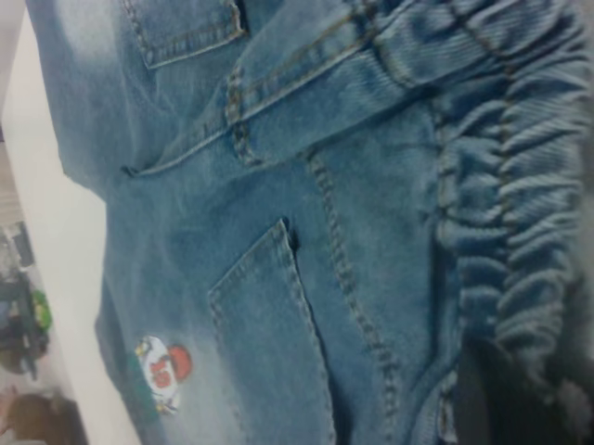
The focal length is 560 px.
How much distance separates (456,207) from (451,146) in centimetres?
1.8

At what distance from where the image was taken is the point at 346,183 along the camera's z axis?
8.12 inches

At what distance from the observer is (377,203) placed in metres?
0.195

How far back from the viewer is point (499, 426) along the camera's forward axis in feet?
0.291

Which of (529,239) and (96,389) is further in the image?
(96,389)

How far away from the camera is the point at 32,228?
81.8 cm

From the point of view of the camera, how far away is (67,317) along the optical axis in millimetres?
738

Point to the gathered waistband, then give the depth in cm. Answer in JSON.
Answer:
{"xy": [521, 205], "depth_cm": 14.8}

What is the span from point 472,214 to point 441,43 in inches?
1.86

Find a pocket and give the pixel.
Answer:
(270, 342)

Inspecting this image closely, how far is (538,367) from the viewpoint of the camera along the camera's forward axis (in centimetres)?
12.5

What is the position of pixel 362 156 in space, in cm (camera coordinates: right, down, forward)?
(2.4, -2.5, 19.5)

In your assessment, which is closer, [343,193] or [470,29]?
[470,29]

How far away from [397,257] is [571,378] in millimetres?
84

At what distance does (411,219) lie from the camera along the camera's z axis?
0.182 meters

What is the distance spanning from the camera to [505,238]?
0.498 feet

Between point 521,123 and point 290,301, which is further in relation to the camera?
point 290,301

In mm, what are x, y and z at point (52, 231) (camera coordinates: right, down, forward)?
(-299, 4, 708)

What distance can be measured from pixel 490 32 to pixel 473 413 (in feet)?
0.301
